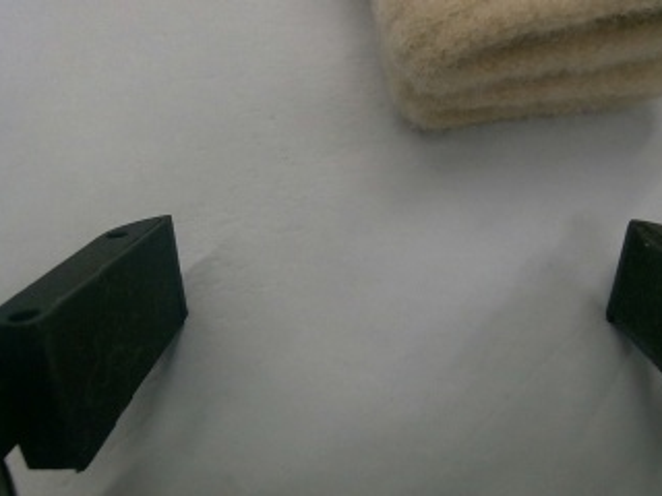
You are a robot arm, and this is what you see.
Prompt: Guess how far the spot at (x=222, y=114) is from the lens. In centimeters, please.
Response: Approximately 12.1 centimeters.

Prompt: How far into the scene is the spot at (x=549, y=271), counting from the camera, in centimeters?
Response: Looks like 9.9 centimeters.

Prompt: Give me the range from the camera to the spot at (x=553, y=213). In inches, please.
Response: The spot at (x=553, y=213) sits about 4.1 inches away.

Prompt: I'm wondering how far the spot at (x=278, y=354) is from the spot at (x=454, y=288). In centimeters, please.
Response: approx 4.1 centimeters

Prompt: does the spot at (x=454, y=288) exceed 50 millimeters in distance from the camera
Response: Yes.

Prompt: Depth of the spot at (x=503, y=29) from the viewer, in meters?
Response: Somewhere near 0.082 meters.

